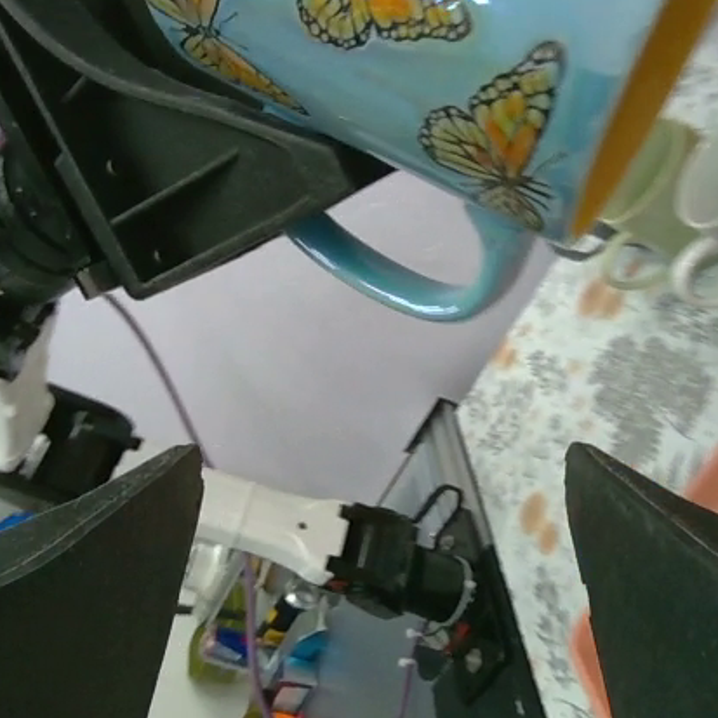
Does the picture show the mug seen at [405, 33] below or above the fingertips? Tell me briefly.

The mug seen at [405, 33] appears above the fingertips in the picture.

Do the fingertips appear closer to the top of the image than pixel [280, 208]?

No.

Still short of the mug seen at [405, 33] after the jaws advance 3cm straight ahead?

yes

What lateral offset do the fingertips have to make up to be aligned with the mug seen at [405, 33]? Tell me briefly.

Roughly 0.4cm to the right.

